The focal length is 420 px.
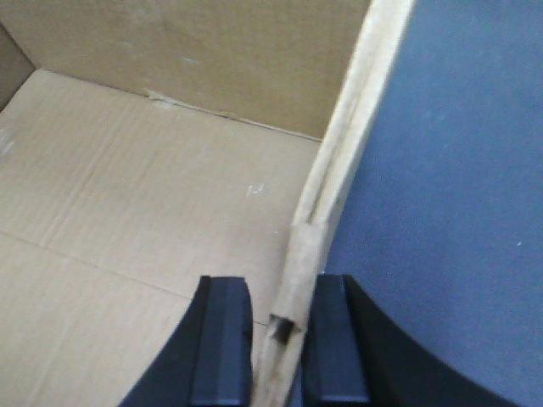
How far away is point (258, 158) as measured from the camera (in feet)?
1.07

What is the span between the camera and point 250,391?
0.273ft

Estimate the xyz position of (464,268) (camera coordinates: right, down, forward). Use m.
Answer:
(0.189, 0.077, 0.413)

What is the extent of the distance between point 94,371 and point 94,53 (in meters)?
0.23

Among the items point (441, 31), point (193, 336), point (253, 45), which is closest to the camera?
point (193, 336)

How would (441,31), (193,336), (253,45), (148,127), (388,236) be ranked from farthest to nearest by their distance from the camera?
(441,31) → (388,236) → (148,127) → (253,45) → (193,336)

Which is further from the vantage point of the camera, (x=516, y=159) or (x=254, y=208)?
(x=516, y=159)

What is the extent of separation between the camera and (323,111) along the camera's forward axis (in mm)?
305

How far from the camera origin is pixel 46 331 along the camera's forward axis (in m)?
0.28

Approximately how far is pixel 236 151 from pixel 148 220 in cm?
8.5

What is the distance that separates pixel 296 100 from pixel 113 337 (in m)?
0.20

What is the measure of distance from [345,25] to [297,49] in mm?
40

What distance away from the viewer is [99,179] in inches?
12.93

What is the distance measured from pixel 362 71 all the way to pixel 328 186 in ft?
0.10

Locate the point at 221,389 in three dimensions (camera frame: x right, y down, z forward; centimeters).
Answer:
(-0.8, 3.4, 7.1)

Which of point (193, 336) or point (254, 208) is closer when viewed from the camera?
point (193, 336)

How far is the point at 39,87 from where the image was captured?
37.1cm

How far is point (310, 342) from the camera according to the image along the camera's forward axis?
87mm

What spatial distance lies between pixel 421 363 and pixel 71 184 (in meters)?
0.32

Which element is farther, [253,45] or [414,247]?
[414,247]

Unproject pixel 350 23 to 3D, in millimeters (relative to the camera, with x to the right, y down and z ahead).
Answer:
(40, -83, 210)

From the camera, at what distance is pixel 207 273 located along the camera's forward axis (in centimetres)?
28.8

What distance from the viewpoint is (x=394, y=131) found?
0.46m
